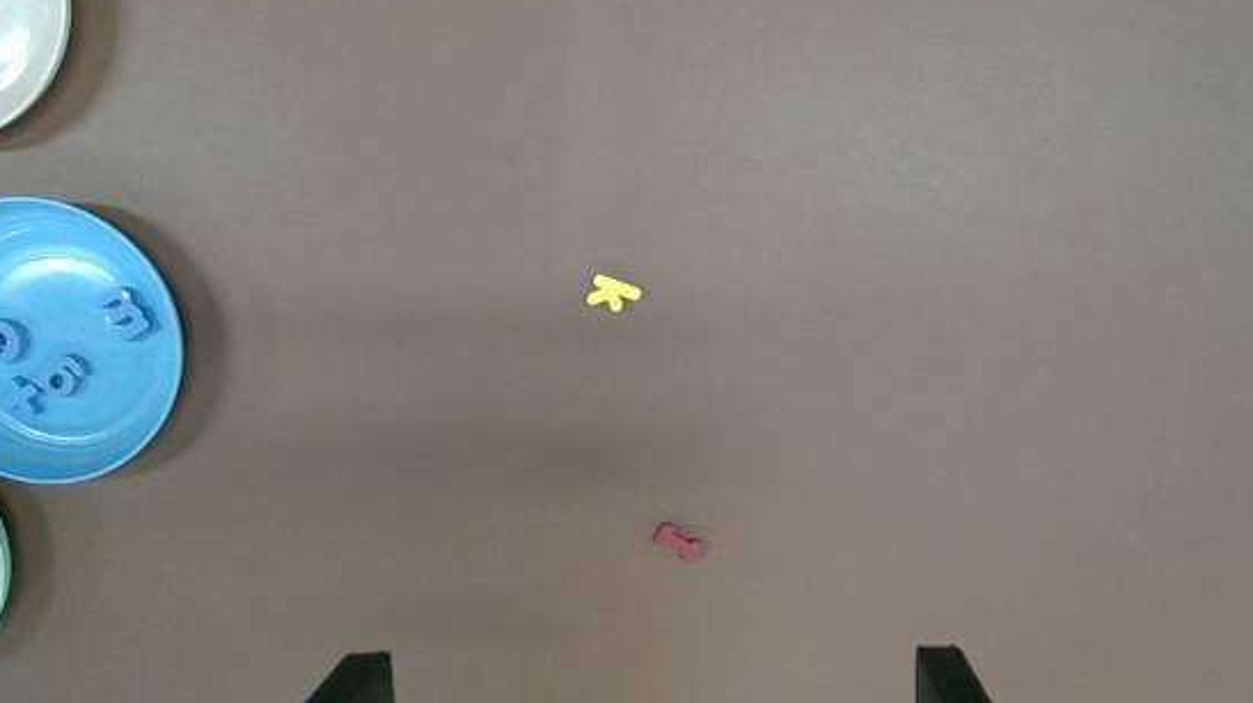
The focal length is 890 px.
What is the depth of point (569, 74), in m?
0.594
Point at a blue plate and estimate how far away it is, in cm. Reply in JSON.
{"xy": [79, 337], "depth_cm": 61.9}
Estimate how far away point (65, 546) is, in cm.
64.7
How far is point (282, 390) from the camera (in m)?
0.628
